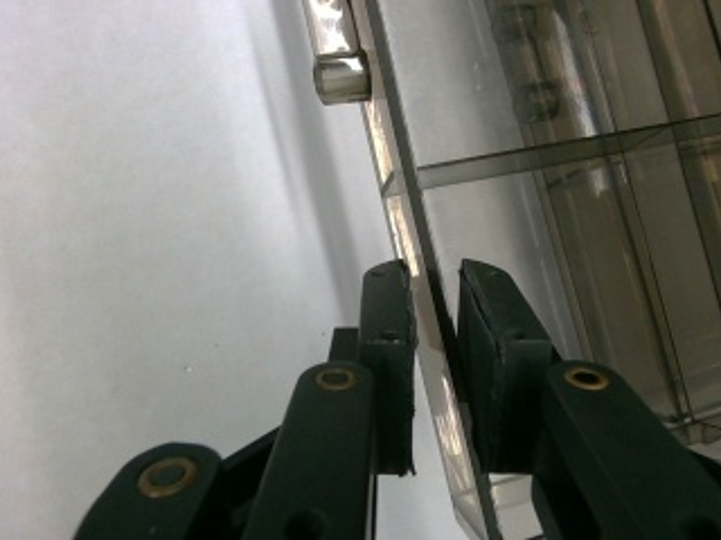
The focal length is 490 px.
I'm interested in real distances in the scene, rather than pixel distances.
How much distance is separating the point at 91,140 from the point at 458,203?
10.8cm

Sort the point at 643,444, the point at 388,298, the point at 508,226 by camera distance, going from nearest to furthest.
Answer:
1. the point at 643,444
2. the point at 388,298
3. the point at 508,226

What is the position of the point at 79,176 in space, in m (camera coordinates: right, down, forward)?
(-0.076, -0.026, 0.138)

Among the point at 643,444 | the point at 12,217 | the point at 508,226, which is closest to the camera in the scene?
the point at 643,444

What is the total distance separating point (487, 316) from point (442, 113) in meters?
0.096

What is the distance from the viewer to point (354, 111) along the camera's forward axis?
153 millimetres

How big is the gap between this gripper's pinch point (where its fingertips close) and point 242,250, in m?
0.060

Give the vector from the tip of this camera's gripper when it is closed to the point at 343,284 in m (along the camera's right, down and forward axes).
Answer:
(-0.021, -0.002, 0.034)

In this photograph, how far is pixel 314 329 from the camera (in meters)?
0.143

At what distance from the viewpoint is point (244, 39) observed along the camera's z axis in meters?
0.150

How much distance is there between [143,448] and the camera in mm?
133

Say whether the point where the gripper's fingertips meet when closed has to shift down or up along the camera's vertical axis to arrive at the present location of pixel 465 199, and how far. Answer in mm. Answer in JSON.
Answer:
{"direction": "up", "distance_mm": 29}

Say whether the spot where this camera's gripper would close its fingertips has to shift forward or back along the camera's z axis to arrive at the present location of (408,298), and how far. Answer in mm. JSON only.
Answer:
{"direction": "back", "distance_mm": 20}

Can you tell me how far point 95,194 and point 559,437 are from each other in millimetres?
131

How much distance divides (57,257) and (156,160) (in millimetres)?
37

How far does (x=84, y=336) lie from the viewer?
134 mm

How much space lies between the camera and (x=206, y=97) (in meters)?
0.146

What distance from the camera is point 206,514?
5.4cm

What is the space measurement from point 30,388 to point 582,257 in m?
0.164

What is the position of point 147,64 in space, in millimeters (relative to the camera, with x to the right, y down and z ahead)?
(-61, -60, 145)

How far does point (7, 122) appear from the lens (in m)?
0.137

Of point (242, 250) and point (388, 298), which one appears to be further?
point (242, 250)

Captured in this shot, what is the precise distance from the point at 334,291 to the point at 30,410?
0.084 metres

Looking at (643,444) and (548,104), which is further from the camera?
(548,104)

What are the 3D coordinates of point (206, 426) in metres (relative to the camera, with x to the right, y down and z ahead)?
(-0.042, 0.043, 0.136)

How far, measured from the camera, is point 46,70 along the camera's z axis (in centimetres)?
14.0

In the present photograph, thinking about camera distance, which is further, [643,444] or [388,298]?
[388,298]
